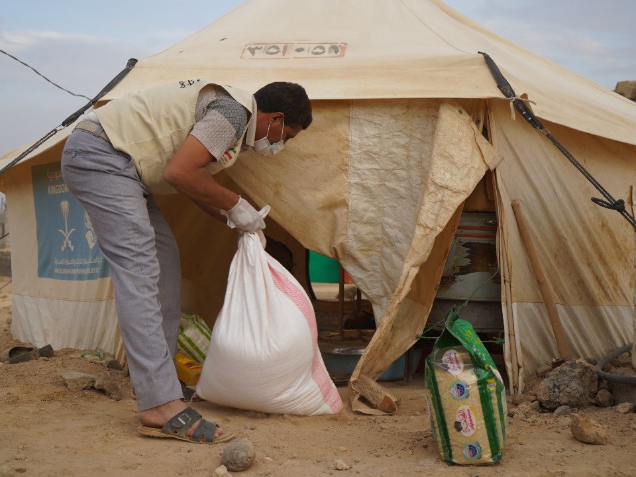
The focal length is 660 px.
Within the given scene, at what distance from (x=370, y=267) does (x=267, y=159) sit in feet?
2.39

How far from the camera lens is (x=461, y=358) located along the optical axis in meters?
2.22

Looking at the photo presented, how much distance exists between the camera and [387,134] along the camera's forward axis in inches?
128

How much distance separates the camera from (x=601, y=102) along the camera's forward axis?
161 inches

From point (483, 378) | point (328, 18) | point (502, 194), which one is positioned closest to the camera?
point (483, 378)

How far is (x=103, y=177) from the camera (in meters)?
2.56

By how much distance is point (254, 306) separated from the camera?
2.74m

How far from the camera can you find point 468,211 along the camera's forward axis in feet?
11.3

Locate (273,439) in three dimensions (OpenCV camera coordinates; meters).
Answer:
(-0.17, 0.76, 2.51)

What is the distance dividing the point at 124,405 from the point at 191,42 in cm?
225

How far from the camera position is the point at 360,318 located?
5390 millimetres

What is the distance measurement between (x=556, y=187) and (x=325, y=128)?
4.07 feet

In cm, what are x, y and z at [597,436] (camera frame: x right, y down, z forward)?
(100, 71, 237)

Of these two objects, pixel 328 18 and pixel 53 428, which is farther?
pixel 328 18

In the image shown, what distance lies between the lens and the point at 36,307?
15.0 feet

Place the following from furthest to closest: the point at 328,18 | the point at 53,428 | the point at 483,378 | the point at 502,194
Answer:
the point at 328,18 > the point at 502,194 > the point at 53,428 > the point at 483,378

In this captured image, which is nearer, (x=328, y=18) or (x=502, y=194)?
(x=502, y=194)

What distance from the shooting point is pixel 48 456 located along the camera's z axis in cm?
226

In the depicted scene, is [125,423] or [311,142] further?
[311,142]

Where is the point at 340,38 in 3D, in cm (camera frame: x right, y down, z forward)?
(13, -112, 372)

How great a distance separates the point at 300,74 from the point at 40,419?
2.02 m

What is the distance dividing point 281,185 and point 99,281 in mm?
1509

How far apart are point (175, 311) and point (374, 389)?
0.96 meters
